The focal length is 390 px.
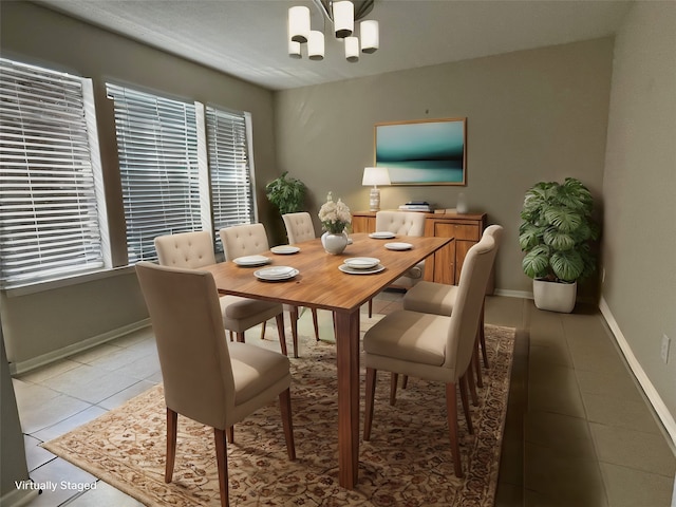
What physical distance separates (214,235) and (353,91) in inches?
95.9

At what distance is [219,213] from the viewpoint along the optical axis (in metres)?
4.61

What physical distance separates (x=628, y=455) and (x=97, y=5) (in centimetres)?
423

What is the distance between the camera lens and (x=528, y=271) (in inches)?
146

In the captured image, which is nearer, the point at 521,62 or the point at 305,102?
the point at 521,62

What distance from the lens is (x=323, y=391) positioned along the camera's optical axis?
245cm

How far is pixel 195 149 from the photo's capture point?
14.0 ft

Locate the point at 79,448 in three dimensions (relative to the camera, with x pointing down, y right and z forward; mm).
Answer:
(951, -1260, 1919)

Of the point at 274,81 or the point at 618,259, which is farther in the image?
the point at 274,81

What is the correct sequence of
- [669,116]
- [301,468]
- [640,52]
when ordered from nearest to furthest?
1. [301,468]
2. [669,116]
3. [640,52]

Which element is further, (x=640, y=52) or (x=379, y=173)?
(x=379, y=173)

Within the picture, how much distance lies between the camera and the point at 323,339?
10.8 ft

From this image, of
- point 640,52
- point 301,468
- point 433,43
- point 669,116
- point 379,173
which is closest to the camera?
point 301,468

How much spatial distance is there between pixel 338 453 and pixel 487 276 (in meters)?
1.08

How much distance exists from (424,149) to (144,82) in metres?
2.97

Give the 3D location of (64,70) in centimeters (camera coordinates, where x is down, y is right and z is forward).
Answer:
(-139, -206, 297)

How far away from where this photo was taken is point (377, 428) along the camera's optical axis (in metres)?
2.06

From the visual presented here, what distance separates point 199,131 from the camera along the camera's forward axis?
4281 mm

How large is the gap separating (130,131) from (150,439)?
2.71m

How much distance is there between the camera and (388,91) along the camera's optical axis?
4.68 meters

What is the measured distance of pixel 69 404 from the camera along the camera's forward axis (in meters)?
2.34

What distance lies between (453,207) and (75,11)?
389 centimetres

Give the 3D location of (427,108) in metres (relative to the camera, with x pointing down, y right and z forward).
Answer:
(-1.67, 1.03, 4.52)
